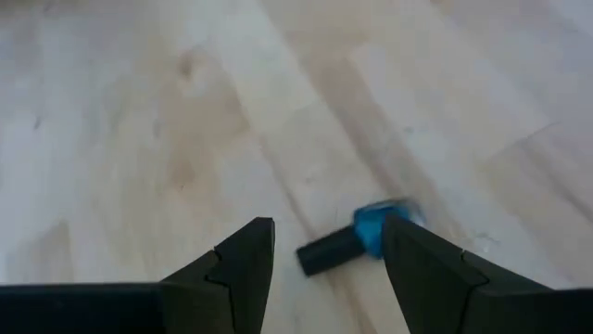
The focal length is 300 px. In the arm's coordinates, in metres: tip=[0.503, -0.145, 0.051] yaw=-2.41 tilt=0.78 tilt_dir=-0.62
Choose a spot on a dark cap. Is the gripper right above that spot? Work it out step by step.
Dark cap: pixel (323, 254)
Going straight down, the gripper lands at: (338, 241)
Offset right in the picture ≈ -0.008 m
Offset up in the picture ≈ -0.005 m
Picture right, in the arm's axes = (cos(yaw), sin(yaw)) = (cos(-2.41), sin(-2.41)) = (-0.744, -0.668)
Picture up, in the arm's axes = (-sin(yaw), cos(yaw)) = (0.668, -0.744)
Move = offset right × picture right + offset up × picture up = -0.008 × (-0.744, -0.668) + (-0.005) × (0.668, -0.744) = (0.003, 0.009) m
Target = tip + move = (0.503, -0.145) + (0.003, 0.009) = (0.506, -0.136) m
Distance to move = √(0.003² + 0.009²) = 0.009 m
Lined up (within 0.02 m)? 0.009 < 0.02, so yes
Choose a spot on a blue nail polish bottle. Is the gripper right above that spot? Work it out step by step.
Blue nail polish bottle: pixel (372, 230)
Going straight down, the gripper lands at: (338, 241)
Offset right in the picture ≈ 0.017 m
Offset up in the picture ≈ 0.004 m
Picture right, in the arm's axes = (cos(yaw), sin(yaw)) = (cos(-2.41), sin(-2.41)) = (-0.744, -0.668)
Picture up, in the arm's axes = (-sin(yaw), cos(yaw)) = (0.668, -0.744)
Move = offset right × picture right + offset up × picture up = 0.017 × (-0.744, -0.668) + 0.004 × (0.668, -0.744) = (-0.010, -0.014) m
Target = tip + move = (0.503, -0.145) + (-0.010, -0.014) = (0.493, -0.159) m
Distance to move = √((-0.010)² + (-0.014)²) = 0.017 m
Lined up (within 0.02 m)? 0.017 < 0.02, so yes
